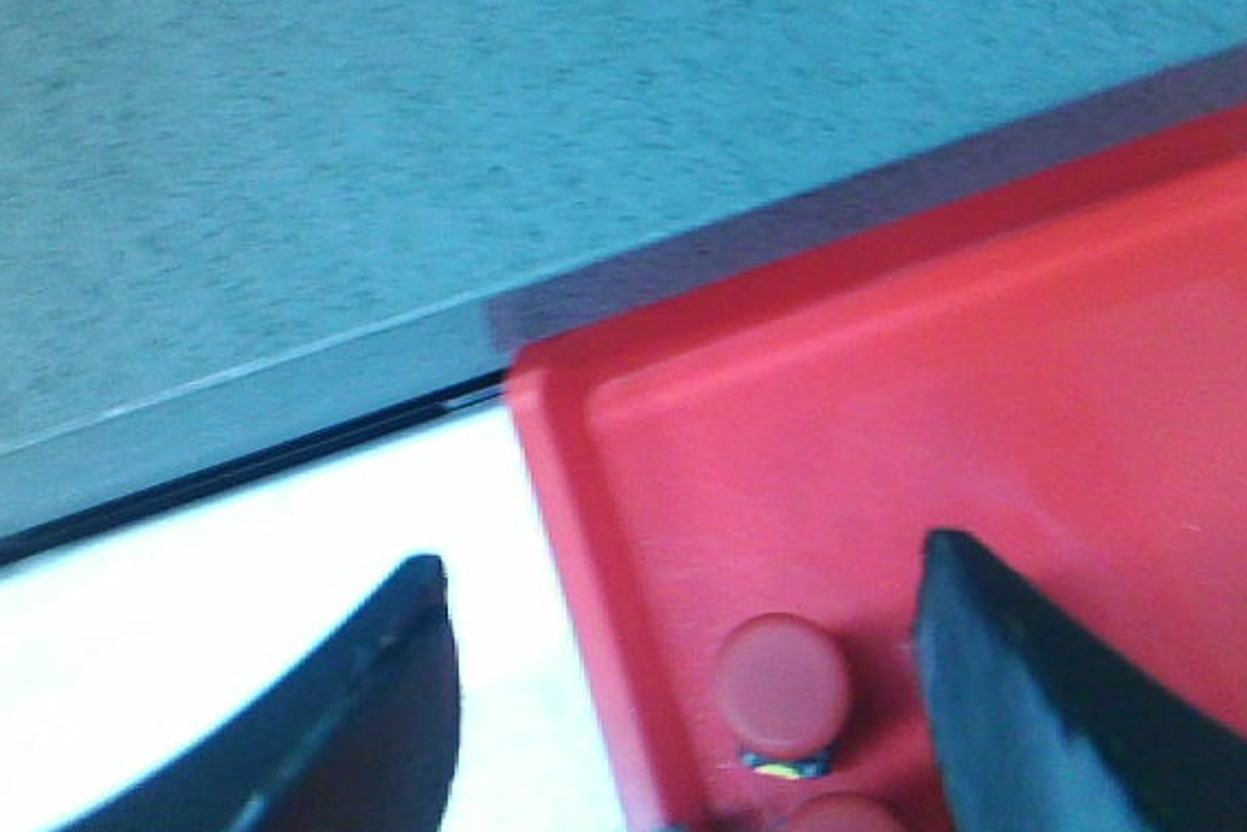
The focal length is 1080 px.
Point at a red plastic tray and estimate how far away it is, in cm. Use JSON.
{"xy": [1103, 365], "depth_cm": 39.8}
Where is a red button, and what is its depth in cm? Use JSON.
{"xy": [780, 679], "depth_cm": 29.4}
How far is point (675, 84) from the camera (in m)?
0.365
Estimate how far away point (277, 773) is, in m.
0.073
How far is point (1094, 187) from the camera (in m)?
0.408
